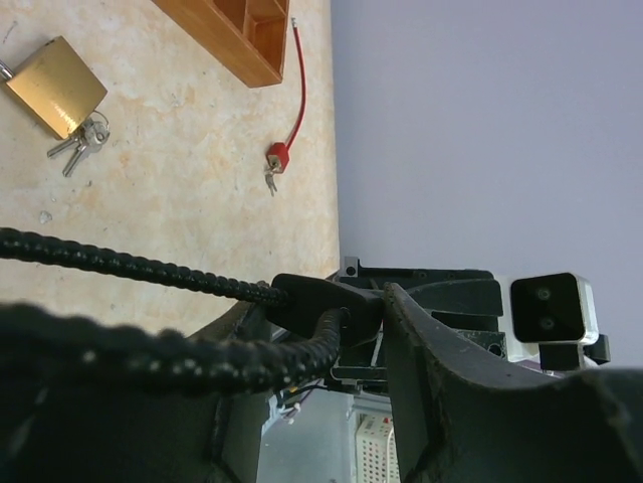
> Suppose a robot drags the brass padlock a little to the left. Relative to the image, is that toward the centre or away from the centre?
A. toward the centre
B. away from the centre
B
> Panning which way, right or left, would bring the brass padlock through the centre of the view before it exits?
A. left
B. right
A
> If the gripper moved left, as seen from its wrist camera, would that carry it toward the key at column 94, row 136?
A. yes
B. no
A
